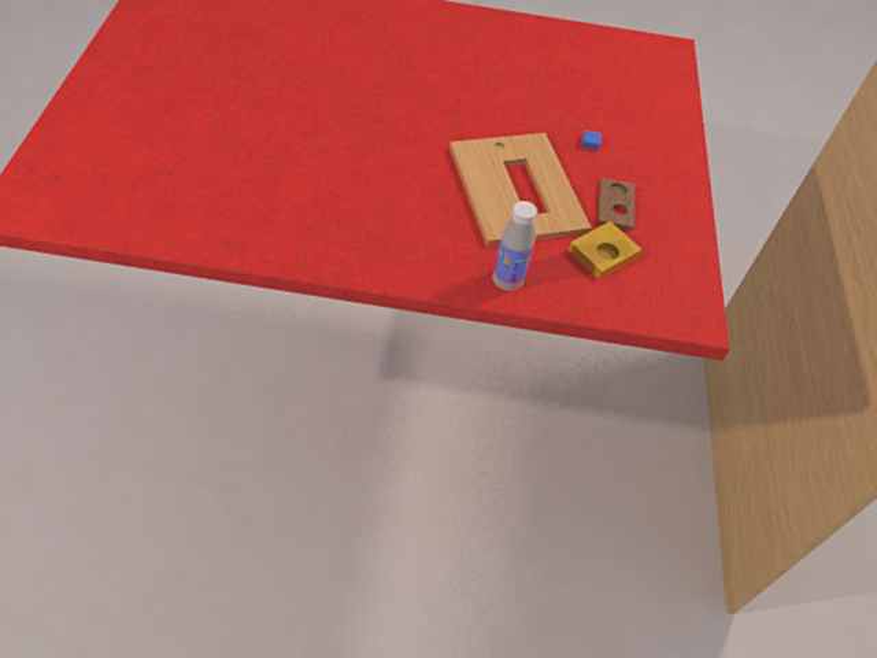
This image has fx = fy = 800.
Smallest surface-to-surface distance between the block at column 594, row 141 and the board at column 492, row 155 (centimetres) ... 5.6
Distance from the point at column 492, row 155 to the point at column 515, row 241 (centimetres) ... 27.8
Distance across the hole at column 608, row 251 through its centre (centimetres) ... 3.4
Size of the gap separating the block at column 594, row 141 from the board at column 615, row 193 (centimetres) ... 7.4
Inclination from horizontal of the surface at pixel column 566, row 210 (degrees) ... 0
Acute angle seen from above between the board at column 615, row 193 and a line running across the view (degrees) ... 81
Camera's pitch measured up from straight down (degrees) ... 37
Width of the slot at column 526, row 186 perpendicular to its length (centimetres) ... 4.1
